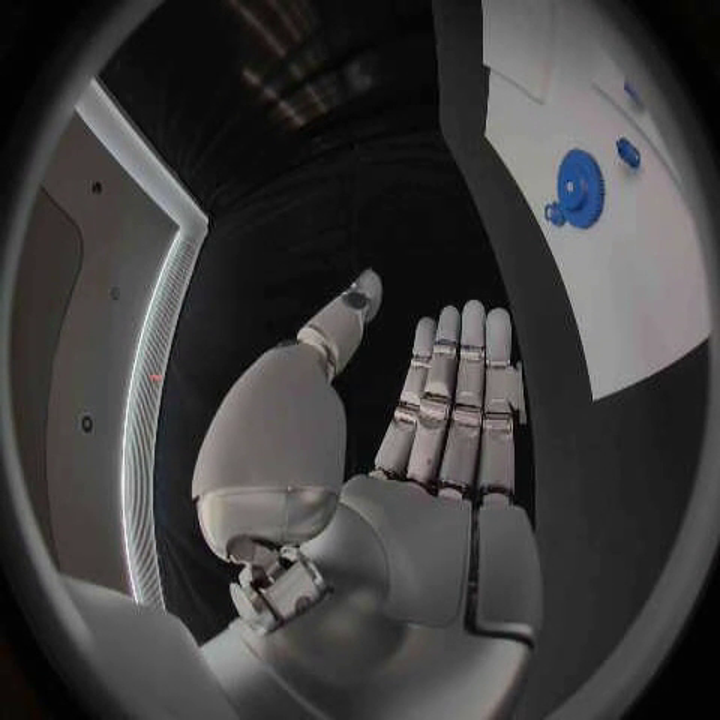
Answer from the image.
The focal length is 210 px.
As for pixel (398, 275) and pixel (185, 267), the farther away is pixel (185, 267).
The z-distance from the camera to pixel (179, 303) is 116.3 cm.
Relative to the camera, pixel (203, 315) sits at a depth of 106.1 cm.
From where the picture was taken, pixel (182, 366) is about 103.7 cm away.
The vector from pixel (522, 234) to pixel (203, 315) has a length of 149.7 cm.
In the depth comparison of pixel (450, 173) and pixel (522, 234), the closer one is pixel (522, 234).
